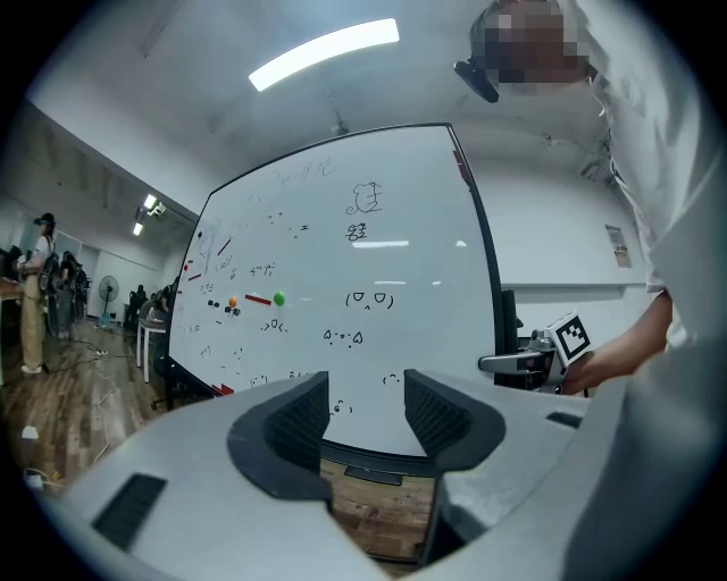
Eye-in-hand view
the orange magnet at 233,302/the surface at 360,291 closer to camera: the surface at 360,291
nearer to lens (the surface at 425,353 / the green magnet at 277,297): the surface at 425,353
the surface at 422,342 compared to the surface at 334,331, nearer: the surface at 422,342
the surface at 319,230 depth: 41 centimetres
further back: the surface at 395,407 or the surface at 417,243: the surface at 417,243
